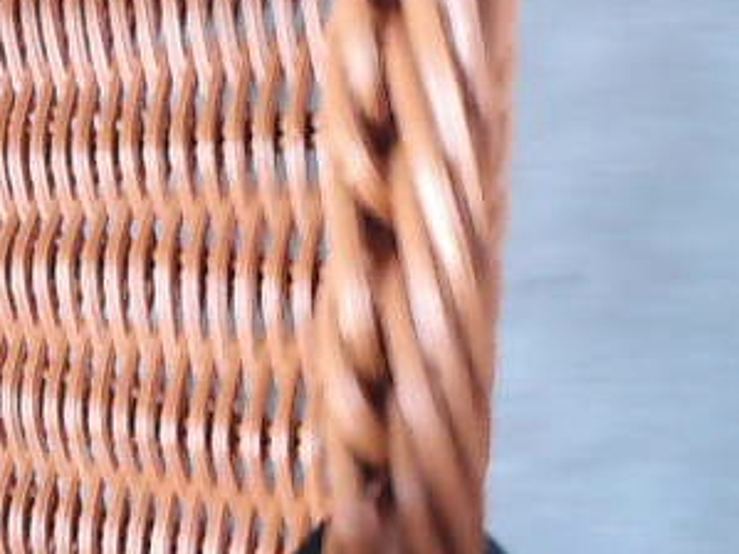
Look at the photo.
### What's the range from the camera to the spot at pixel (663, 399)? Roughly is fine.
About 25 centimeters

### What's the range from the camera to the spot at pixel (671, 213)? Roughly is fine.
About 26 centimeters

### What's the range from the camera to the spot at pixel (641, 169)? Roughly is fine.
About 27 centimeters

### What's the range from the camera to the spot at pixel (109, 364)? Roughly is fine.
About 20 centimeters

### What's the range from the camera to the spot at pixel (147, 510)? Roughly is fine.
About 20 centimeters

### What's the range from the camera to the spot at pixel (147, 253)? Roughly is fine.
About 20 centimeters

